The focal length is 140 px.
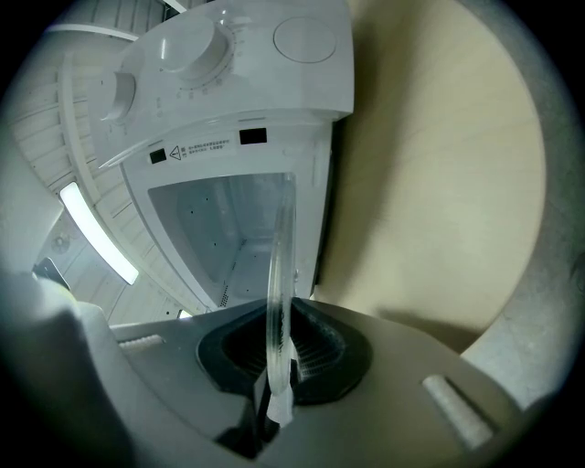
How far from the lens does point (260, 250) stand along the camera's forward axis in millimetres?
456

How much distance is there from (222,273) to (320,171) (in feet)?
1.057

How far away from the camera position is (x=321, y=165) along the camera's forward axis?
0.366 feet

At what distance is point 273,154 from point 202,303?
320mm

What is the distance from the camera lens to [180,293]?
2224 mm

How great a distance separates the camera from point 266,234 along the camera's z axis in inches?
19.99

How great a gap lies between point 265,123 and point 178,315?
2.971 meters

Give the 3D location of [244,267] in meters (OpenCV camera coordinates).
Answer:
(-0.136, 0.106, 0.393)

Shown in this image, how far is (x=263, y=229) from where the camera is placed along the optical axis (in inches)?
19.78

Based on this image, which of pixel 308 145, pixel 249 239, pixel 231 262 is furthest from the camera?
pixel 249 239

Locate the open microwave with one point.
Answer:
(229, 229)

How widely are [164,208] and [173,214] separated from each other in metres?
0.021

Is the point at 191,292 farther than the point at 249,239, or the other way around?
the point at 249,239

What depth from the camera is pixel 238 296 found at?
30.8 cm

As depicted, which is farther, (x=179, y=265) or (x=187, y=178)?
(x=179, y=265)

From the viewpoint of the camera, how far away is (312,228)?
15.2 centimetres

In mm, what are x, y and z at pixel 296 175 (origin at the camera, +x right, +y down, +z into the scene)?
(6, -54, 128)

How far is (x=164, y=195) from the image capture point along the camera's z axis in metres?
0.159
